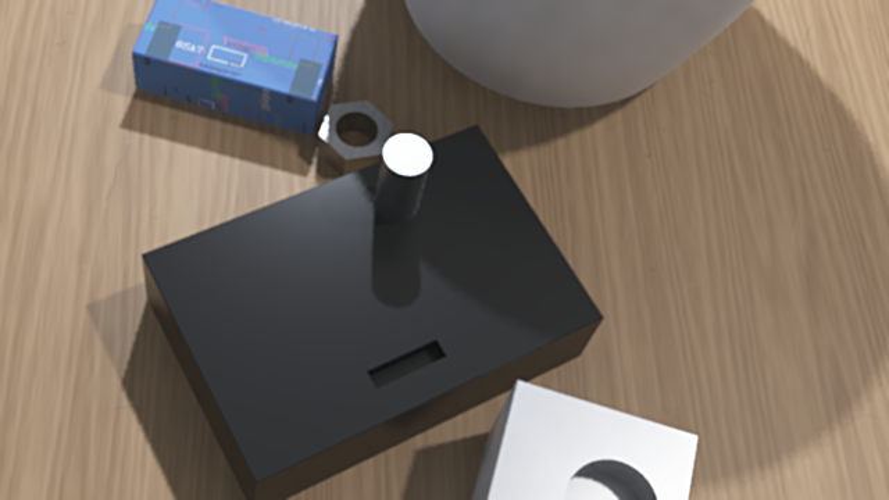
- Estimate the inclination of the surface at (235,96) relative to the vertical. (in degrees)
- 0°
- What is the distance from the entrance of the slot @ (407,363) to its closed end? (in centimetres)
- 0.8 cm
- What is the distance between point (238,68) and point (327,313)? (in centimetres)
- 14.1 cm
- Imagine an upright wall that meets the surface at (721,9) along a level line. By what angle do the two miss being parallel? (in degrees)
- 10°
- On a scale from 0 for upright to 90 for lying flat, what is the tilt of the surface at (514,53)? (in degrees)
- 15°
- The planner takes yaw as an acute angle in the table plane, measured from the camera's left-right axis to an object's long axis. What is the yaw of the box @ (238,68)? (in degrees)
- 12°
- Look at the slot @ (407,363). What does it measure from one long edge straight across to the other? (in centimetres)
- 0.9 cm
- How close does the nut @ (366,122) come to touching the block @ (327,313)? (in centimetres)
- 1.6 cm
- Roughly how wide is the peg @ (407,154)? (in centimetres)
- 2.0 cm
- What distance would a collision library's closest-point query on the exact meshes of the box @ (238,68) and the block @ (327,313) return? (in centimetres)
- 4.9 cm
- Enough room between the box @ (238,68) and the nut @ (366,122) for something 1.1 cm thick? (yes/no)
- no
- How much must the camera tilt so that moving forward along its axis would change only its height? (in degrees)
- 30°
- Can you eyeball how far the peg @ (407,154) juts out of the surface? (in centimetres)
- 4.0 cm
